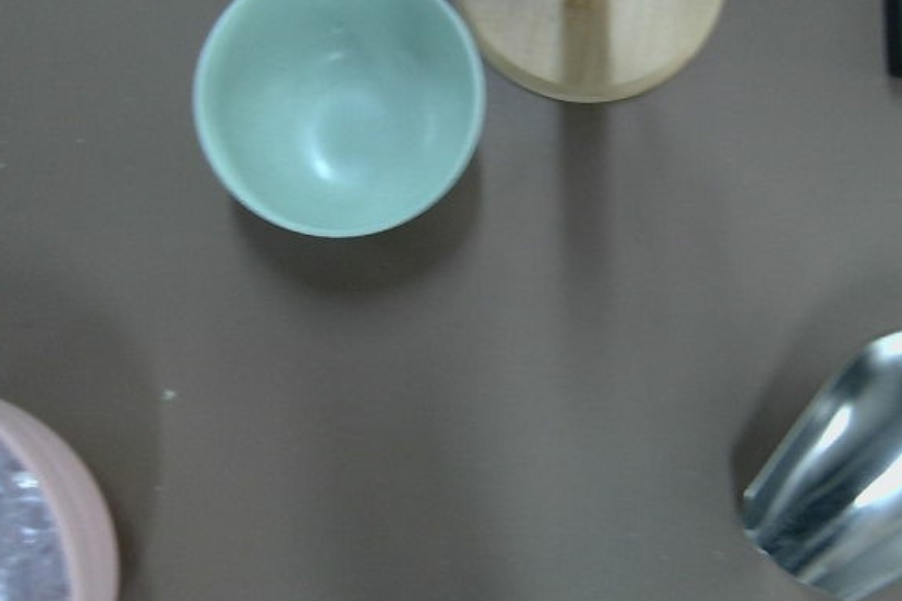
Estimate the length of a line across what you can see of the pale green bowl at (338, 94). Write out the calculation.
Physical span ≈ 13.6 cm
Edge pixels: (194, 96), (484, 96)
Span in the image = 484 - 194 = 290 px
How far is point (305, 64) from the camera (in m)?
0.39
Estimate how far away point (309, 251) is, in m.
0.39
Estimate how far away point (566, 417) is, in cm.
38.3
